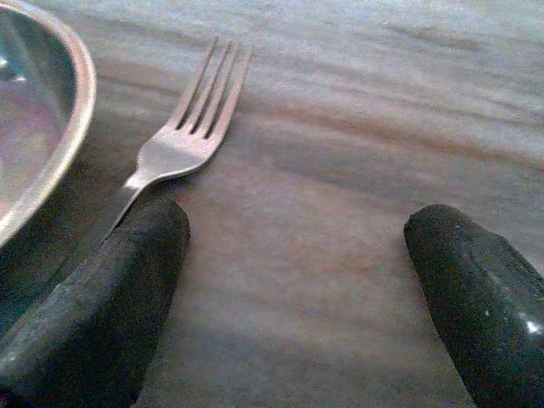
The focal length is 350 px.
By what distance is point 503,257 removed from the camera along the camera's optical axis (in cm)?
6.5

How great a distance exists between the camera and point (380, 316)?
9.0 centimetres

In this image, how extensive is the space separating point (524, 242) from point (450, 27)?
0.399ft

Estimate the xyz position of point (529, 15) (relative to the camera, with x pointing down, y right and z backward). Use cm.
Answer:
(-9.5, 13.6, -17.9)

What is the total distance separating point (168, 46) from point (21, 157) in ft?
0.256

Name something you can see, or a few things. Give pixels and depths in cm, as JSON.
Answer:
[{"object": "fork", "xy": [192, 133], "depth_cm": 12.0}]

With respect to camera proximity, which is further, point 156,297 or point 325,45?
point 325,45

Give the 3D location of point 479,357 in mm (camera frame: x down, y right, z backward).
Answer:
(29, 39, -62)

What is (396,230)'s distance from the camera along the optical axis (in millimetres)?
105

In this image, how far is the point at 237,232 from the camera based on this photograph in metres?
0.103

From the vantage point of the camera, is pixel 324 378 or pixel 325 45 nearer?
pixel 324 378

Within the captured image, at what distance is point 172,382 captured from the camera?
79 mm

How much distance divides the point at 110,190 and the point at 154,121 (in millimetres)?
33

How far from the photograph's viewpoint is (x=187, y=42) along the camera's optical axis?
6.11 inches

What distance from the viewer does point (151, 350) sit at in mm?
71

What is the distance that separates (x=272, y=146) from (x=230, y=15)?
0.089 meters

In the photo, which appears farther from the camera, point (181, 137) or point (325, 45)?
point (325, 45)

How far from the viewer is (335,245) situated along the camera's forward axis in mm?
101
